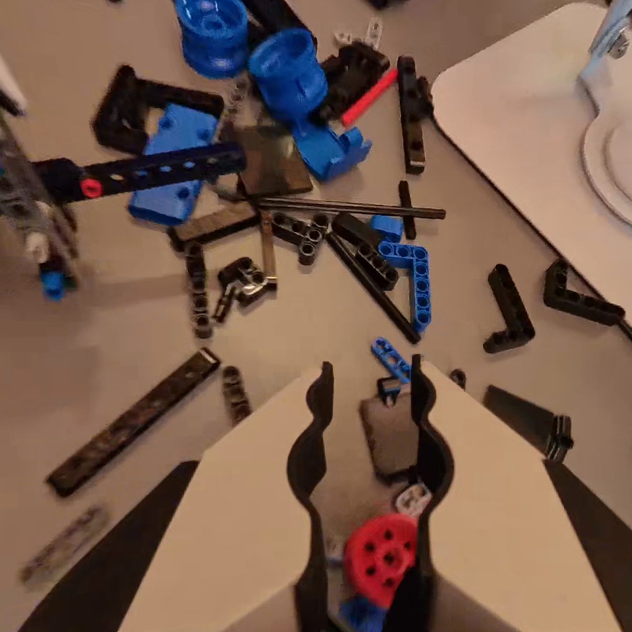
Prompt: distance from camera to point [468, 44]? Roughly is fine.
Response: 30 cm

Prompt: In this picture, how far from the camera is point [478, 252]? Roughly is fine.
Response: 23 cm

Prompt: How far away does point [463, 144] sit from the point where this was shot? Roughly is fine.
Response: 26 cm

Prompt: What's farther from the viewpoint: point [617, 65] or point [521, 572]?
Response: Point [617, 65]

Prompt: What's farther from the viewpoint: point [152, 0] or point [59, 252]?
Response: Point [152, 0]

